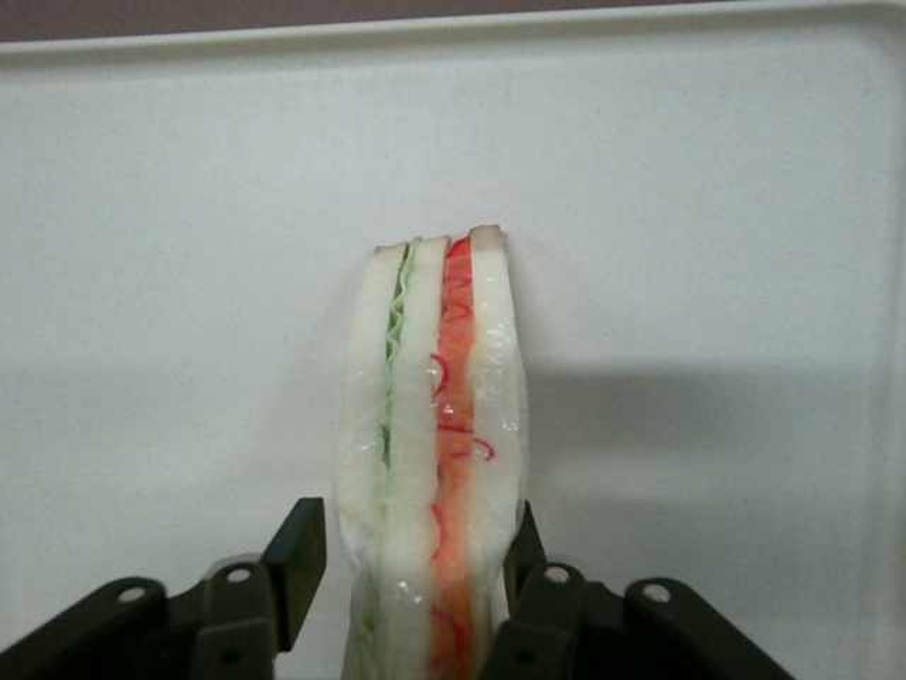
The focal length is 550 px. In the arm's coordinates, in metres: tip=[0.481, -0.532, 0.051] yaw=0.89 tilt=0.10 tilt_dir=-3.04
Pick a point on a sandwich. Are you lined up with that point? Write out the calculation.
Sandwich: at (431, 452)
Where the gripper would land: (416, 523)
Error right in the image: about 0.008 m
Error up in the image: about 0.028 m
Image right, in the arm's axes = (cos(yaw), sin(yaw)) = (cos(0.89), sin(0.89)) = (0.629, 0.777)
Image up, in the arm's axes = (-sin(yaw), cos(yaw)) = (-0.777, 0.629)
Move = error right * image right + error up * image up = 0.008 * (0.629, 0.777) + 0.028 * (-0.777, 0.629) = (-0.017, 0.024) m
Target = tip + move = (0.481, -0.532) + (-0.017, 0.024) = (0.464, -0.508) m
Length of the move = sqrt((-0.017)^2 + 0.024^2) = 0.029 m
Lined up (within 0.02 m)? 0.029 >= 0.02, so no
